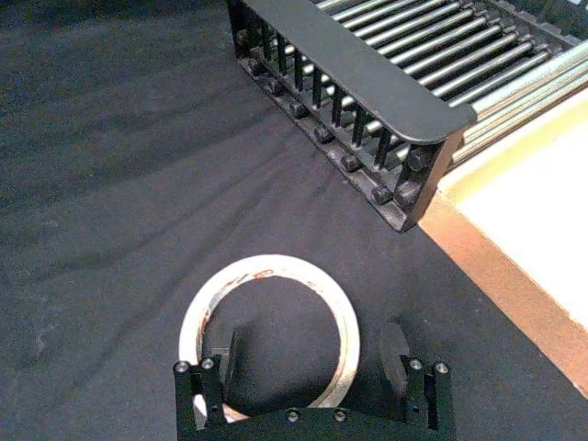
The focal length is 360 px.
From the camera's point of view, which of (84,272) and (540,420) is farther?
(84,272)

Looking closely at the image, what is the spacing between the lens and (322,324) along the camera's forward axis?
19.7 centimetres

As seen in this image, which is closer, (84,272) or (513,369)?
(513,369)

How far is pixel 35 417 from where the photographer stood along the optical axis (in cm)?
17.9

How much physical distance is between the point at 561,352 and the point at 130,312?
22.7cm

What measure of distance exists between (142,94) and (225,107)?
0.250 ft

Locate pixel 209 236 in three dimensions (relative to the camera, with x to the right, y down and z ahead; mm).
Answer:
(-55, 7, 230)

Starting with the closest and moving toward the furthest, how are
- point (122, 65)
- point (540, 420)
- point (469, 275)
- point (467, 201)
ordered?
point (540, 420), point (469, 275), point (467, 201), point (122, 65)

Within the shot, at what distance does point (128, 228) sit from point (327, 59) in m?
0.16

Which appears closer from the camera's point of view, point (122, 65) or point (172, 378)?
point (172, 378)

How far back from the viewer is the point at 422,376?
5.90 inches

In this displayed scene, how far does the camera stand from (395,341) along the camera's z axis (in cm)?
16.8

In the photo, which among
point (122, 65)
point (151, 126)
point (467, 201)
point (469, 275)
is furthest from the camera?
point (122, 65)

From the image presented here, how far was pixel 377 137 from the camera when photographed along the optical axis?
10.28 inches

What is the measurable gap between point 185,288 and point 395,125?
0.479ft

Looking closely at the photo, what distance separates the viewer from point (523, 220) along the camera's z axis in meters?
0.23

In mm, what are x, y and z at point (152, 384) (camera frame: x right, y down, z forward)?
(-74, 82, 185)

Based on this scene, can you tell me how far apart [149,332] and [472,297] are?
0.596ft

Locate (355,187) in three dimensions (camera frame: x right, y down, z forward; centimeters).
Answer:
(4.0, -2.6, 24.6)

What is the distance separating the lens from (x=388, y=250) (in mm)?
220

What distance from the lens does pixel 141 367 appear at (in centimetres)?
18.9

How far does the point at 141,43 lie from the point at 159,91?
0.08 meters

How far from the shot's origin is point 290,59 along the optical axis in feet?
1.00
